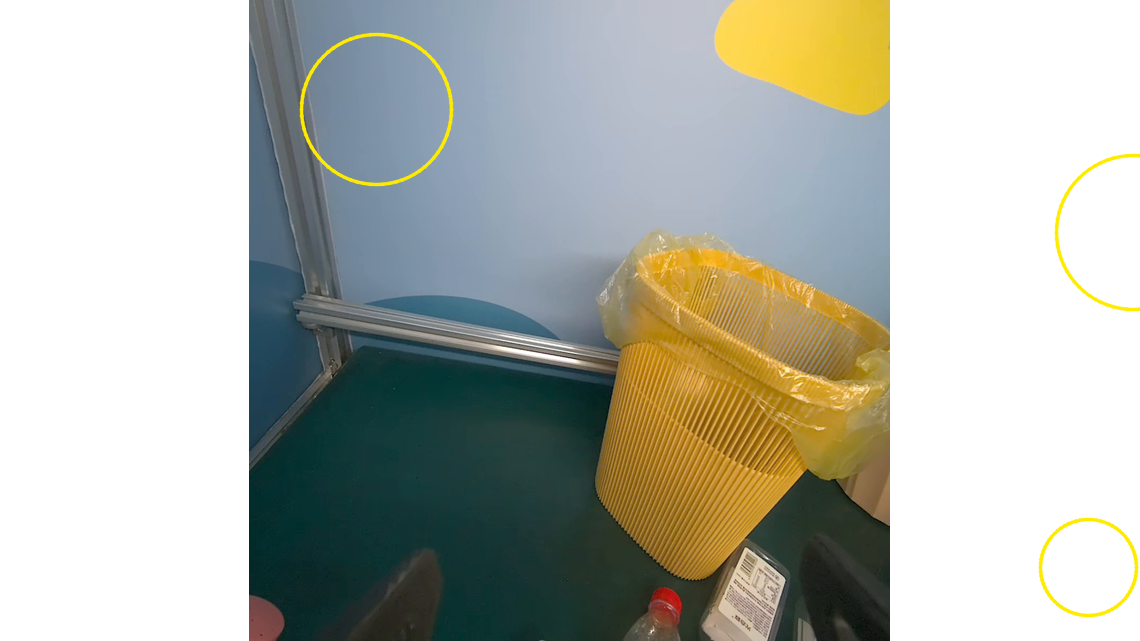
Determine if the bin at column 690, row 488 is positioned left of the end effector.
no

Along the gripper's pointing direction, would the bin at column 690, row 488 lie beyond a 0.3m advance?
no

